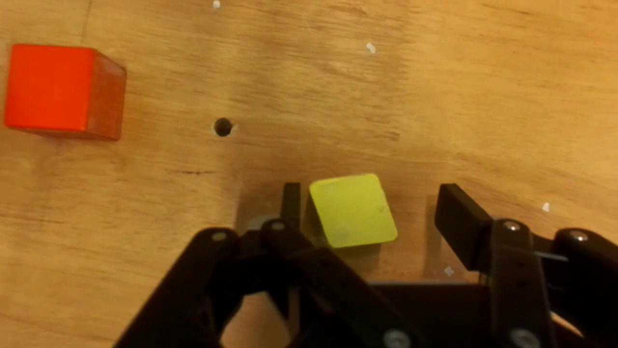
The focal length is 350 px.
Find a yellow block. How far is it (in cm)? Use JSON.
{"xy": [354, 210], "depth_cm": 18.3}
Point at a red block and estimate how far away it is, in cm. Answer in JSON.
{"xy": [50, 90], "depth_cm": 17.2}
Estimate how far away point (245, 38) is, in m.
0.212
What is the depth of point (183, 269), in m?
0.097
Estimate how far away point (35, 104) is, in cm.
17.1
